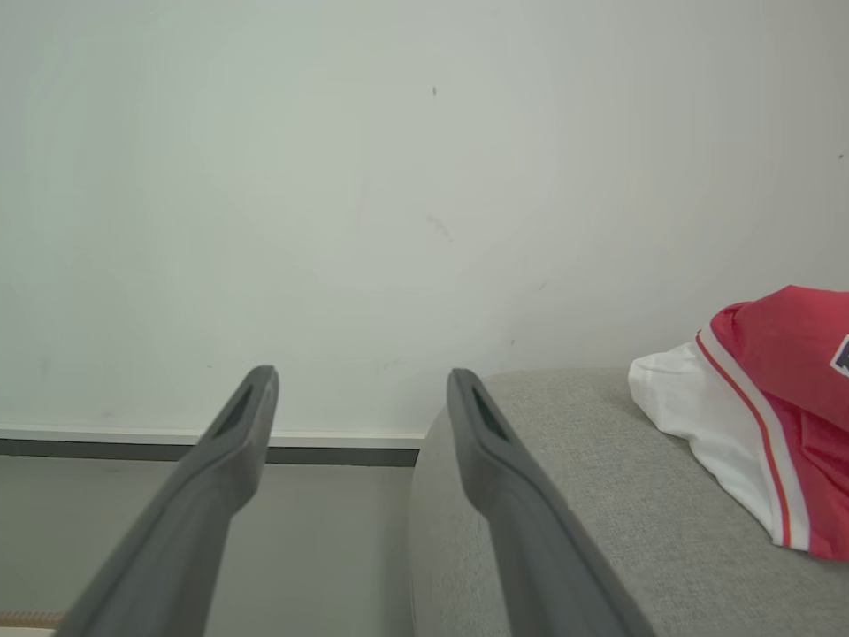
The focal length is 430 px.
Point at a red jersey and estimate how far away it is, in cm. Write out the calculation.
Position in the image: (804, 398)
Edge pixels: (781, 290), (781, 545)
Apparent size = 545 − 290 = 255 px
True size ≈ 14.2 cm
Distance = focal length × true size ÷ apparent size = 430 × 14.2 ÷ 255 = 23.9 cm
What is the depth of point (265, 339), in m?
0.664
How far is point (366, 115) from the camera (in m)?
0.520
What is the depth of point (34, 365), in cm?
69.1
